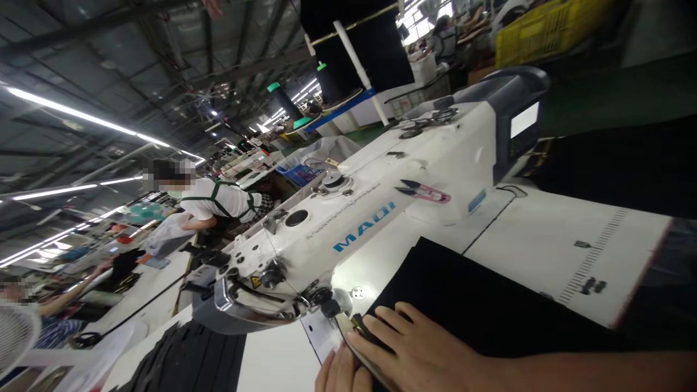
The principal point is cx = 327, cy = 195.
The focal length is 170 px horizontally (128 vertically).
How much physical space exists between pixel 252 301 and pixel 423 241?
263 millimetres

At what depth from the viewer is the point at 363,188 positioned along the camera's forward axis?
184 millimetres

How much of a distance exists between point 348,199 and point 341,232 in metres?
0.046

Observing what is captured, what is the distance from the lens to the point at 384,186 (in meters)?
0.185

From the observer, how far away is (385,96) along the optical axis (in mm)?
2622

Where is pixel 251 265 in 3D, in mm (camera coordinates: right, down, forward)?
(-73, 89, 164)

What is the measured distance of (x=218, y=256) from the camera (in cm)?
17.4

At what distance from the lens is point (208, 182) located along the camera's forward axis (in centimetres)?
126.9

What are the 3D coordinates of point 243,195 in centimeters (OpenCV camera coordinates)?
(-68.6, -0.6, 140.3)

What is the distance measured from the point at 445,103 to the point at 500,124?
0.109m

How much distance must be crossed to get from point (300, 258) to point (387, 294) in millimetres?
209

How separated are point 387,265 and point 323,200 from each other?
243 mm

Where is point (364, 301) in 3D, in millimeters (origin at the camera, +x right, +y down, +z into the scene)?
(61, 228, 275)

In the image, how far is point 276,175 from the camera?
1.940 meters

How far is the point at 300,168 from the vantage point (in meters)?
1.403

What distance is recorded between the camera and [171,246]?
1222 millimetres

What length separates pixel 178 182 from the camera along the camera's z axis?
127.9 cm
